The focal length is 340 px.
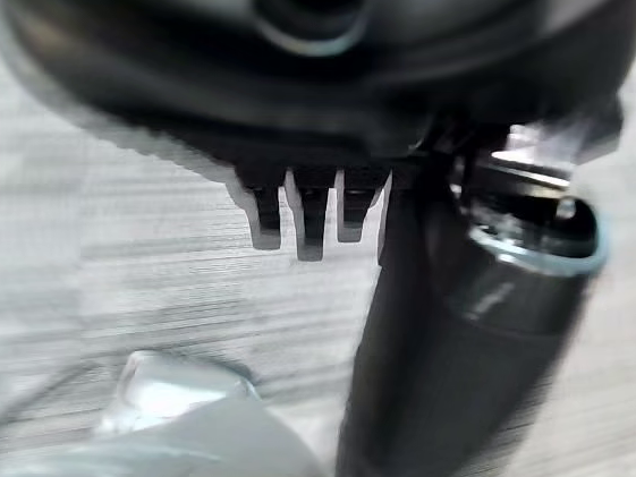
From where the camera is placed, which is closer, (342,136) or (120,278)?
(342,136)

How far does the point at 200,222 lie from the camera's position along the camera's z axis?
0.61 meters

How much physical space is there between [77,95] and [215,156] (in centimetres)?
2.1

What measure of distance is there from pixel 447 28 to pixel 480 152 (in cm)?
2.2

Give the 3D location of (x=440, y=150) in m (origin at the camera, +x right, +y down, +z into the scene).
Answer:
(0.023, -0.016, 0.063)

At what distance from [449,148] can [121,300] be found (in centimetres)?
64.8

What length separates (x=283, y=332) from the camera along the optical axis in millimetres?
621

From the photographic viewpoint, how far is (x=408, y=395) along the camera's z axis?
0.209 ft

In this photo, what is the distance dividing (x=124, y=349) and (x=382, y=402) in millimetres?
633

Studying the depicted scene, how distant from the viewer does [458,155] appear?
0.06 metres

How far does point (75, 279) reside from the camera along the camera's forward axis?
0.59 metres

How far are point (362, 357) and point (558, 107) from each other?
6.5cm

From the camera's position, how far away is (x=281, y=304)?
0.62m

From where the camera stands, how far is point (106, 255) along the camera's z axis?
1.963ft

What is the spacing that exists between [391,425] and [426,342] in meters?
0.02

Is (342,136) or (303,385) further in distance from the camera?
(303,385)

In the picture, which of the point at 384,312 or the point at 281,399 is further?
the point at 281,399

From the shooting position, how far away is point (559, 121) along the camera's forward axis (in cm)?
6.5

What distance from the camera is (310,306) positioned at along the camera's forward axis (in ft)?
2.06

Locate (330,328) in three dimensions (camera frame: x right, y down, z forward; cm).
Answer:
(2.4, 16.7, 63.2)

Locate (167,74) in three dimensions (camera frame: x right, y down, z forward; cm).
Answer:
(-2.1, -2.3, 5.1)
